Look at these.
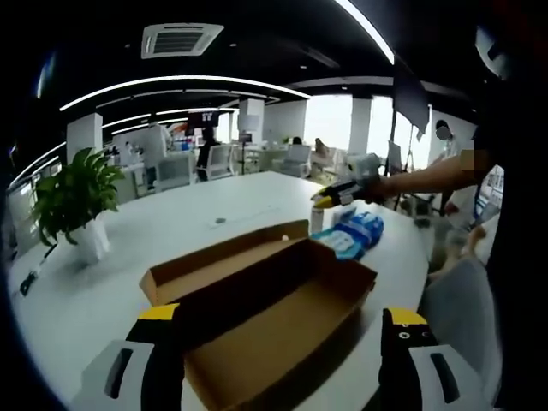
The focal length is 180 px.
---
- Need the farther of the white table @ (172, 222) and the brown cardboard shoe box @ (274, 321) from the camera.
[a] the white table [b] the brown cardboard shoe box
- [a]
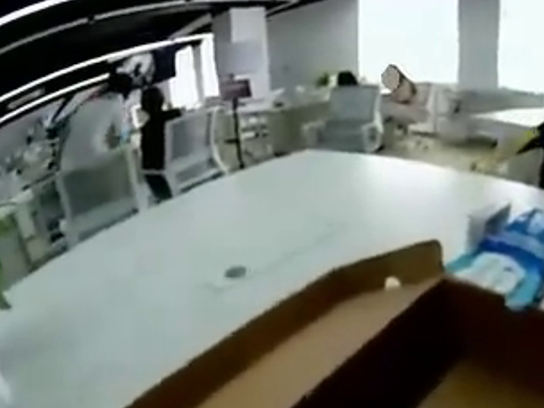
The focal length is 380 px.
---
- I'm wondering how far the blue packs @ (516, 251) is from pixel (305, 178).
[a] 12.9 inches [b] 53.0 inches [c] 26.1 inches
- [c]
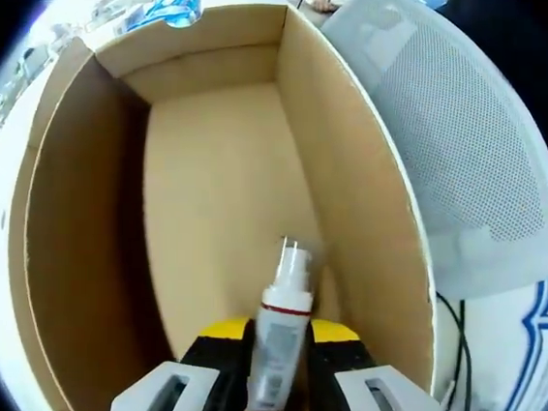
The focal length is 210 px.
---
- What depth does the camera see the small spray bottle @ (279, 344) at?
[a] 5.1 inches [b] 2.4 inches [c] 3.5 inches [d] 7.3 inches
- [c]
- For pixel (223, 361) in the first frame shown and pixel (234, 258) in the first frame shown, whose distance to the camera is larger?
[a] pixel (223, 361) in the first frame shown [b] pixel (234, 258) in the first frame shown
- [b]
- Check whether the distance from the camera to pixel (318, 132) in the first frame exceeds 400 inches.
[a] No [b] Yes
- [a]
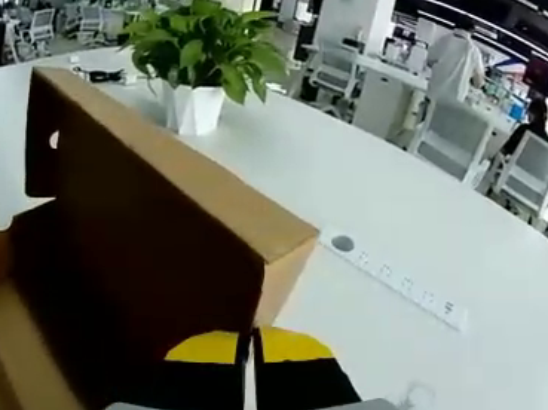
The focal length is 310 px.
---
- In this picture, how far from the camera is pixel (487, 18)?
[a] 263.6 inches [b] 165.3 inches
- [b]
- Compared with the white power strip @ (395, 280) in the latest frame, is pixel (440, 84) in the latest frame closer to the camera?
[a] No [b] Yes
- [a]
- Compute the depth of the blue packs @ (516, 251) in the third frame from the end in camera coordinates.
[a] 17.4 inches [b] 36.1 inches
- [a]
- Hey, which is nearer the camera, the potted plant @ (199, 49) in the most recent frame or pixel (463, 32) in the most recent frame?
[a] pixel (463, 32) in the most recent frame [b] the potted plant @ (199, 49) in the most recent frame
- [b]
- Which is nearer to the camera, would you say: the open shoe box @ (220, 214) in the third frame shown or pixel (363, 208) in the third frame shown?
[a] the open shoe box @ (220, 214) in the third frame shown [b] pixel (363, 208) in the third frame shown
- [b]
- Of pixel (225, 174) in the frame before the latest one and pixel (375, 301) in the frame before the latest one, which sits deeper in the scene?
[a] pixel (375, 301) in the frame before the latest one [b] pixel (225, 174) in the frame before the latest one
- [b]
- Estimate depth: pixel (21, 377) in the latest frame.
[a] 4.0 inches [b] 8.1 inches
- [b]
